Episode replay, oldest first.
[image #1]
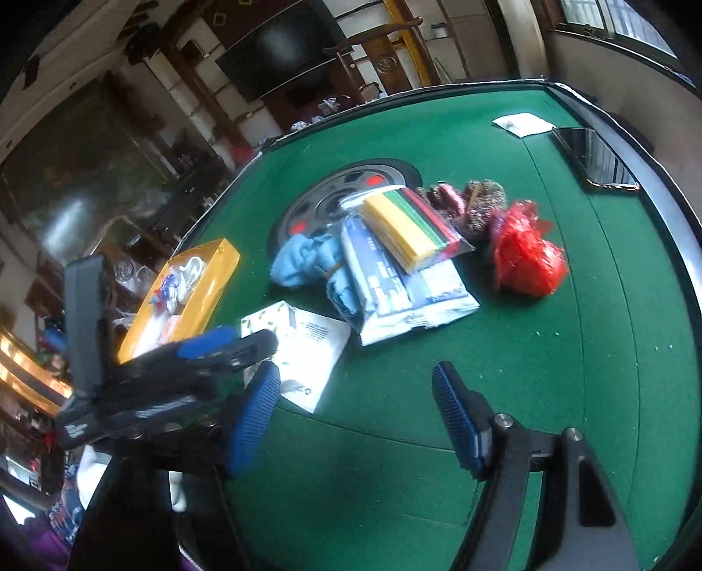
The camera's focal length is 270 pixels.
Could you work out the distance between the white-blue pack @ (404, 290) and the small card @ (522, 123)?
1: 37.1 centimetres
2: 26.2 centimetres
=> 1: 37.1 centimetres
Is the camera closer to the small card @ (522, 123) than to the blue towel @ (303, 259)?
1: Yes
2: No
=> 2: No
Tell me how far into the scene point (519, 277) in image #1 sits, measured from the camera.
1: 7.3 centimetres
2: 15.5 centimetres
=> 2: 15.5 centimetres
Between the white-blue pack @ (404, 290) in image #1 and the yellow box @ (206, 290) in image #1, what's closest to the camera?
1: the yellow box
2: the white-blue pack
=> 2: the white-blue pack
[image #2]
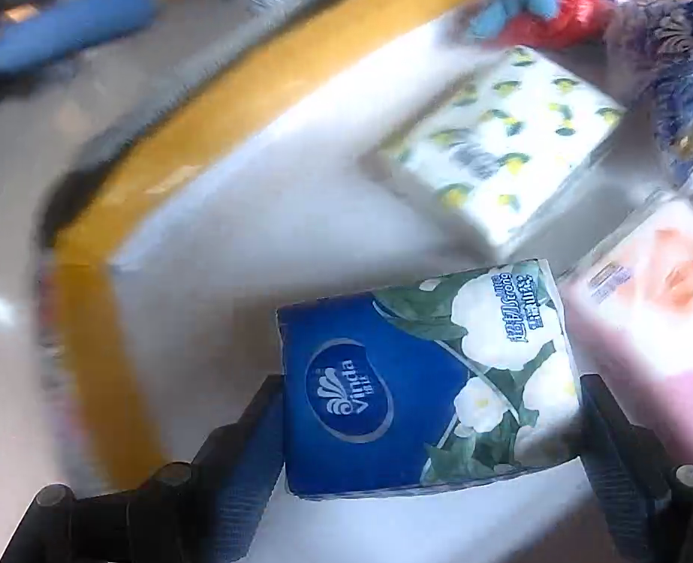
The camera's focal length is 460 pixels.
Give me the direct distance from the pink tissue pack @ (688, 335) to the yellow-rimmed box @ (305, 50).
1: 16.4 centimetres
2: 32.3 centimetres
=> 1: 16.4 centimetres
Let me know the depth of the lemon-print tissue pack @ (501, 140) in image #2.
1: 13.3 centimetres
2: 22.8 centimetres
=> 1: 13.3 centimetres
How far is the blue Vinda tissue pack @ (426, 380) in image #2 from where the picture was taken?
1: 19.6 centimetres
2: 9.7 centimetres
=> 2: 9.7 centimetres
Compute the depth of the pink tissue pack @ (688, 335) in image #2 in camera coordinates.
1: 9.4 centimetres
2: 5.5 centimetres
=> 1: 9.4 centimetres
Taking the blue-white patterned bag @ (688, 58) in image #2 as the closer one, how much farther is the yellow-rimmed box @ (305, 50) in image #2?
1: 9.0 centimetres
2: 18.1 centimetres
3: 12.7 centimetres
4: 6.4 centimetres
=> 4: 6.4 centimetres
